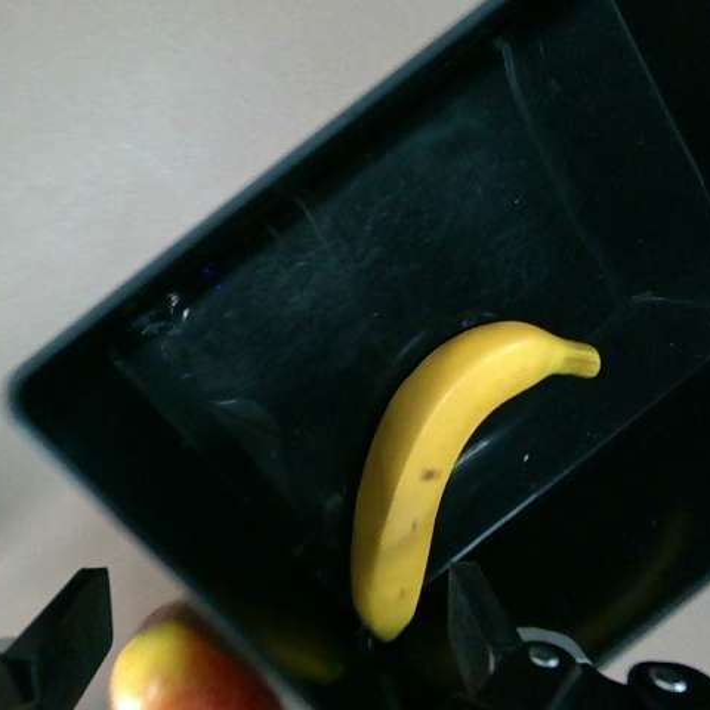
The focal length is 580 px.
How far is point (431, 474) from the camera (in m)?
0.275
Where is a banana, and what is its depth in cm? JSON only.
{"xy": [494, 361], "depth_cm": 27.3}
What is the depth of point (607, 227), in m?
0.307
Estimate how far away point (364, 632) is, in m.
0.317
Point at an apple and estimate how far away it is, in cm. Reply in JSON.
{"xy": [175, 666], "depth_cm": 27.6}
